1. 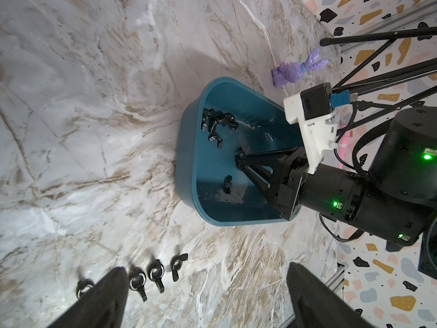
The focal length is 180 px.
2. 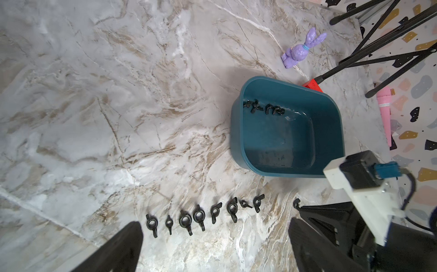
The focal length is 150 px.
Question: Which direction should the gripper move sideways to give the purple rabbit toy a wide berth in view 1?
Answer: Left.

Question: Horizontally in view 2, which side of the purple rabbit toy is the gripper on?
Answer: Left.

